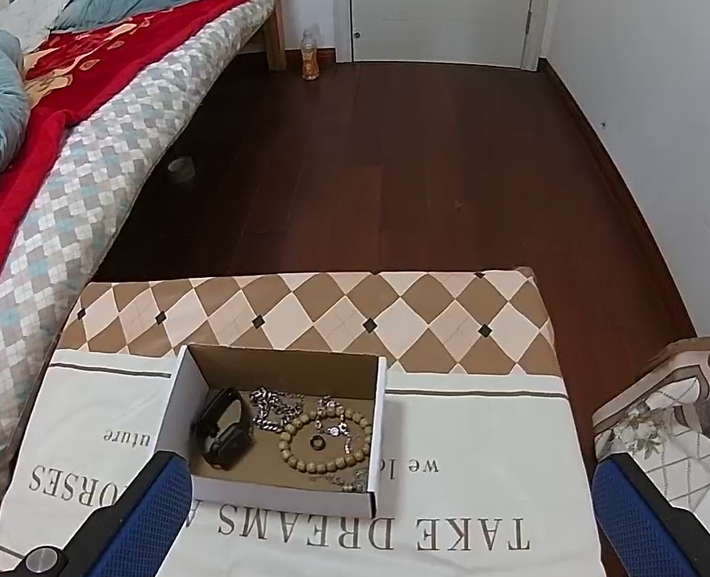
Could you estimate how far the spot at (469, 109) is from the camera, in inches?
Measured from the camera, the spot at (469, 109) is 68.8in away.
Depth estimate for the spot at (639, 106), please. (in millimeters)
The depth of the spot at (639, 106) is 1154mm.
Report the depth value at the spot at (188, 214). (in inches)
The distance from the camera to the spot at (188, 214) is 54.4in.
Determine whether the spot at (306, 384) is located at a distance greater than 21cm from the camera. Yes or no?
yes
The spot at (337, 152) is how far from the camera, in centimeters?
The spot at (337, 152) lies at roughly 155.8cm from the camera.
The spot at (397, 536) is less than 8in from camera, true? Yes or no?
no
